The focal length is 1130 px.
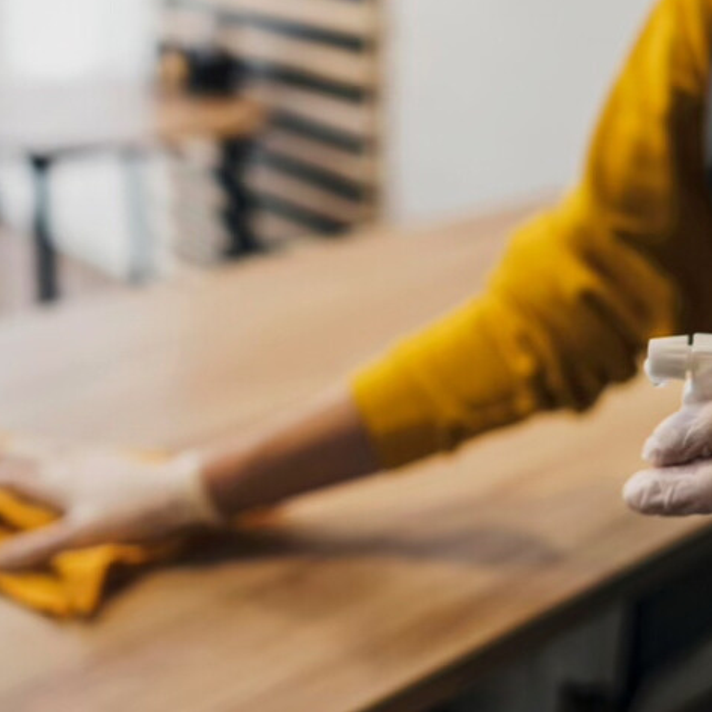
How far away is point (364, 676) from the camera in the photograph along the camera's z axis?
744 millimetres

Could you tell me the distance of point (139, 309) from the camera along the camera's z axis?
1318mm

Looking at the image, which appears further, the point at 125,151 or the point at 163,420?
the point at 125,151

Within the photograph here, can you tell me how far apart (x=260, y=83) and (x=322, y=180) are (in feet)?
1.21

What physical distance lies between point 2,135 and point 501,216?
1.31 meters

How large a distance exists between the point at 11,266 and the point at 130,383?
3300 mm

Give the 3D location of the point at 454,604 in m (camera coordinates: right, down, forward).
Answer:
(0.07, 0.18, 0.82)

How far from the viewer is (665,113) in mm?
798

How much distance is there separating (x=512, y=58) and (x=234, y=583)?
1.62m

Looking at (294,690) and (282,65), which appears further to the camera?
(282,65)

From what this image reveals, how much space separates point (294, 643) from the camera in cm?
78

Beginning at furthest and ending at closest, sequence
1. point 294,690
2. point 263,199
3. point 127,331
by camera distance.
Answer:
point 263,199
point 127,331
point 294,690

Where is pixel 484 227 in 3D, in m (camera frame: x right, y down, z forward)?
(0.20, -0.20, 1.70)

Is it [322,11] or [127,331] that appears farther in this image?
[322,11]

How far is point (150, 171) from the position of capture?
373cm

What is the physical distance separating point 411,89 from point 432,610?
74.4 inches

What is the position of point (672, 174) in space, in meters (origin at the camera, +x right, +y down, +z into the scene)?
(0.23, -0.13, 0.81)

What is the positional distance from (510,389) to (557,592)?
0.15 metres

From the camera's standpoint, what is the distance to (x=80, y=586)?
2.64 ft

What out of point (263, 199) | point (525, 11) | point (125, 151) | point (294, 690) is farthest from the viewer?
point (263, 199)

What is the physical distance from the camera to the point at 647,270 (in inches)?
32.3

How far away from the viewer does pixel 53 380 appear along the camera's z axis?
114 cm

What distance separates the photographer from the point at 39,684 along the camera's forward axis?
2.40ft
